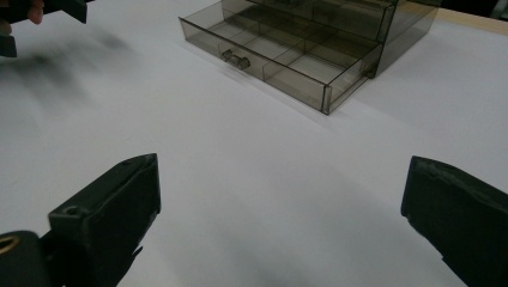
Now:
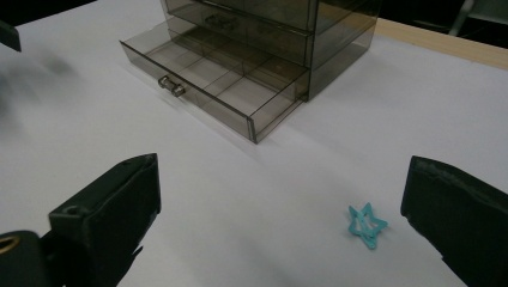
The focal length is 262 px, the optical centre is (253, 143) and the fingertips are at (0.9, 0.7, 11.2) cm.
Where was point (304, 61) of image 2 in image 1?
[378, 34]
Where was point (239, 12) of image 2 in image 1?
out of view
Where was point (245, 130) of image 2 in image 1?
[315, 102]
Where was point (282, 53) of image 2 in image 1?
[350, 28]
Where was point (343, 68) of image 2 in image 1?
[404, 49]
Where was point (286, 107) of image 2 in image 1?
[354, 81]
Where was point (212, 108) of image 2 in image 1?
[278, 81]
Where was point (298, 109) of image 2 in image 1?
[365, 85]
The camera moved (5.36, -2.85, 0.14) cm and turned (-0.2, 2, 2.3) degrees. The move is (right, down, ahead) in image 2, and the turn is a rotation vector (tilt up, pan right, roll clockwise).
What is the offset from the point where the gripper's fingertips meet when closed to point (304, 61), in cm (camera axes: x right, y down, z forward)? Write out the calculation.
Match in image 1: (378, 34)
Lens distortion: small
Without the rotation = (378, 34) rotated by (0.2, -2, -2.3) degrees = (363, 30)
Parallax in x = 363 - 304 = 59 px
Pixels from centre = 363 - 253 = 110 px
Depth = (focal length * move right - pixels from centre * move ahead) / parallax = (262 * 5.36 - 110 * 0.14) / 59 = (1404.32 - 15.4) / 59 = 1388.92 / 59 = 23.5 cm
Right of the camera = (x - centre x) * depth / focal length = (304 - 253) * 23.5 / 262 = 4.6 cm
Down from the camera = (y - centre y) * depth / focal length = (61 - 143) * 23.5 / 262 = -7.4 cm
Offset = (right, down, depth) - fingertips = (4.6, -7.4, 23.5) - (0.9, 0.7, 11.2) = (3.7, -8.1, 12.3) cm
Between the fingers? no
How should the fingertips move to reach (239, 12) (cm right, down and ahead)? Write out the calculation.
Match in image 1: out of view, so can't triangulate
Depth by eye ~ 25.4 cm
Right of the camera = (x - centre x) * depth / focal length = (239 - 253) * 25.4 / 262 = -1.4 cm
Down from the camera = (y - centre y) * depth / focal length = (12 - 143) * 25.4 / 262 = -12.7 cm
Offset = (right, down, depth) - fingertips = (-1.4, -12.7, 25.4) - (0.9, 0.7, 11.2) = (-2.3, -13.4, 14.2) cm
Between the fingers? no
